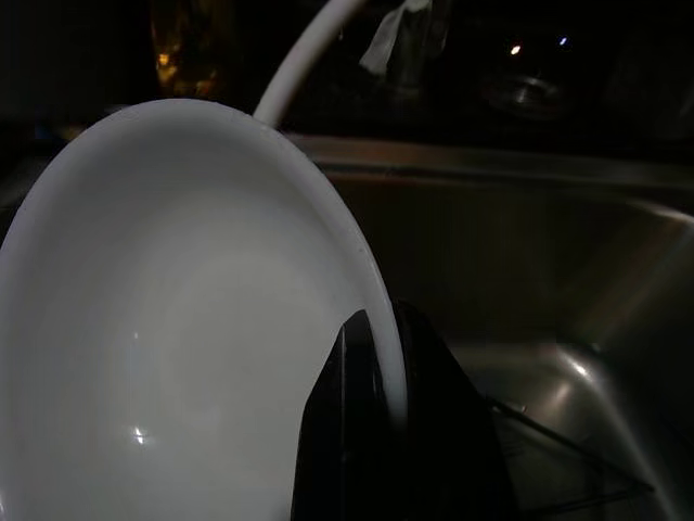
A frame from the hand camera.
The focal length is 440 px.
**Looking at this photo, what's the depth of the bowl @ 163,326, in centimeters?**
13.1 cm.

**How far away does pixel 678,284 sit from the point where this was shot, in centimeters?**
31.7 cm.

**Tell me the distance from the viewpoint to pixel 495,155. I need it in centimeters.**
31.3 cm.

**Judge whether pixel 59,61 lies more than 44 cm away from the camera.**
No.

